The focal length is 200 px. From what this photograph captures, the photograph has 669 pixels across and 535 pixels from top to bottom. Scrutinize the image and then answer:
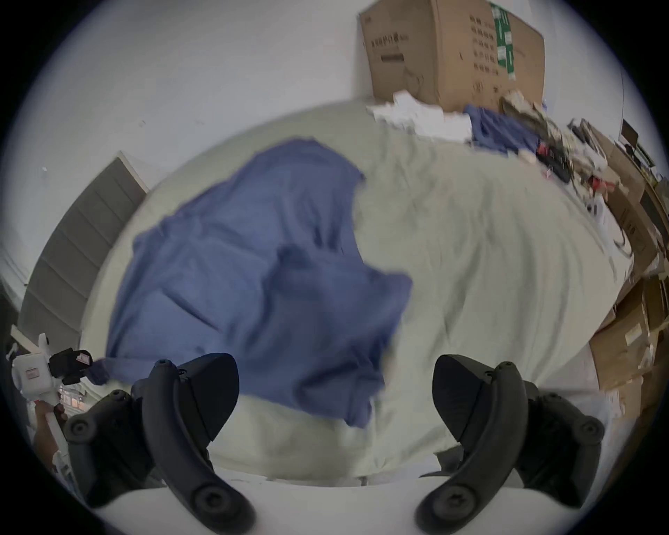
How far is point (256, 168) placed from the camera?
37.8cm

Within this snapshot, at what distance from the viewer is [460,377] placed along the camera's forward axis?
0.065m

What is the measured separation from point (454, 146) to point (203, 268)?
549 mm

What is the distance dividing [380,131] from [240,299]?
0.499m

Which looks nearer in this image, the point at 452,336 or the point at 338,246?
the point at 452,336

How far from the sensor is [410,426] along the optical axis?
0.411ft

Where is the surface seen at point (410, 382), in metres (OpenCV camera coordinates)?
(0.067, 0.100, 0.148)

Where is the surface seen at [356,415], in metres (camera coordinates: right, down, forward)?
(0.019, 0.124, 0.137)

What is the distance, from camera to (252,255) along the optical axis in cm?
25.4

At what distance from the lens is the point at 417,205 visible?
25.6cm

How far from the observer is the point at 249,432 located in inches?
5.62

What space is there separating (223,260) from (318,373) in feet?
0.672

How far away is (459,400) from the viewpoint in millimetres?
60

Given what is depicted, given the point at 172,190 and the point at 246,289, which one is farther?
the point at 172,190

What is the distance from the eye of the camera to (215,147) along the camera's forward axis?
2.533ft

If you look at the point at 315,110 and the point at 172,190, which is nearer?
the point at 172,190

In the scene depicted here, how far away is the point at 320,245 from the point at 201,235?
0.225m

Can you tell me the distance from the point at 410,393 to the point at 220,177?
62.3 centimetres

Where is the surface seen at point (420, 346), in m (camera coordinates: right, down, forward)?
(0.079, 0.072, 0.163)

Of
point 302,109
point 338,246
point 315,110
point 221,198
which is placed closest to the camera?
point 338,246

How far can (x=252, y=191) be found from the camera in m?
0.344

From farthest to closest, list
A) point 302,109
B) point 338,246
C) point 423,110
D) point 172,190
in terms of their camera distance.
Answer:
point 302,109, point 172,190, point 423,110, point 338,246

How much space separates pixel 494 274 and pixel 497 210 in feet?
0.409
